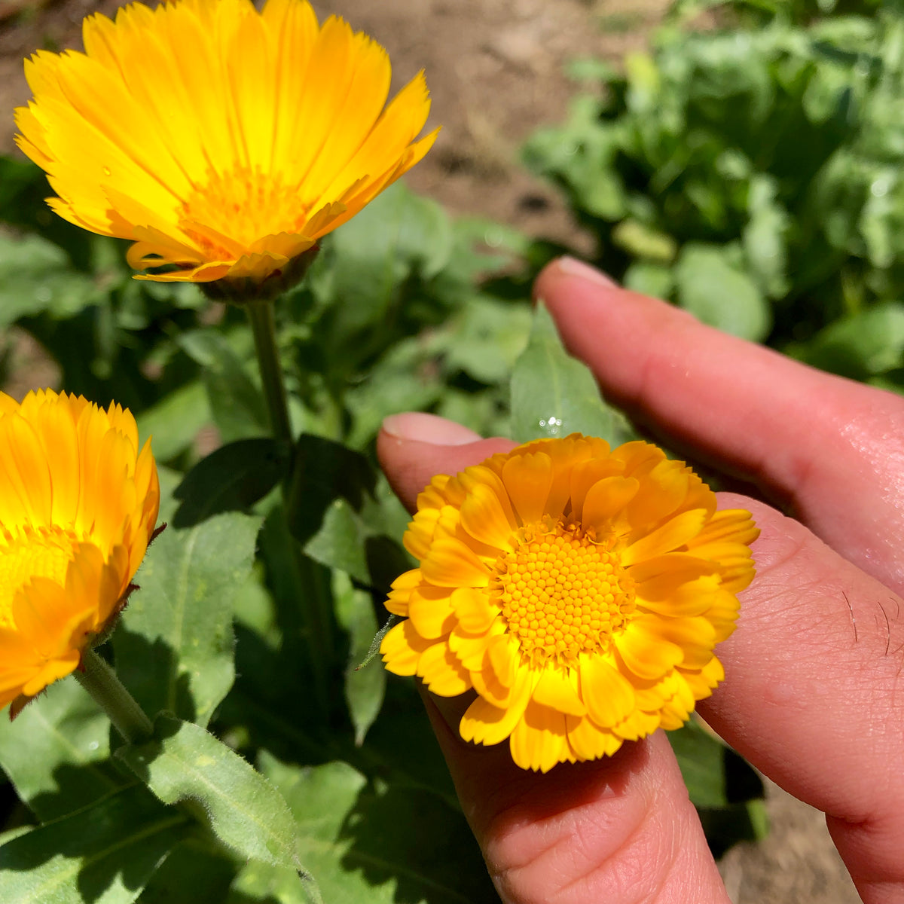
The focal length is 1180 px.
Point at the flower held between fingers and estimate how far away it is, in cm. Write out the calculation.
Position in the image: (570, 597)
Endpoints: (380, 648), (755, 537)
Size in the image = sqrt((755 - 380)**2 + (648 - 537)**2) = 391 px
Physical size ~ 4.3 cm
Distance from the camera = focal length * physical size / size in the image = 1180 * 4.3 / 391 = 13.0 cm
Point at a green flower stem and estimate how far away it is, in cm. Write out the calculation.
Position in the image: (270, 366)
Endpoints: (257, 301), (284, 438)
Size in the image = sqrt((284 - 257)**2 + (438 - 301)**2) = 140 px
Physical size ~ 1.8 cm
Distance from the camera = focal length * physical size / size in the image = 1180 * 1.8 / 140 = 15.2 cm
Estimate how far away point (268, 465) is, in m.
0.16
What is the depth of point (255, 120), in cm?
16.0
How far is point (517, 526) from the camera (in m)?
0.14
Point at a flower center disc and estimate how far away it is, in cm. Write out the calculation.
Position in the image: (561, 594)
Endpoints: (518, 545), (609, 646)
Size in the image = sqrt((609 - 518)**2 + (646 - 545)**2) = 136 px
Physical size ~ 1.6 cm
Distance from the camera = focal length * physical size / size in the image = 1180 * 1.6 / 136 = 13.9 cm
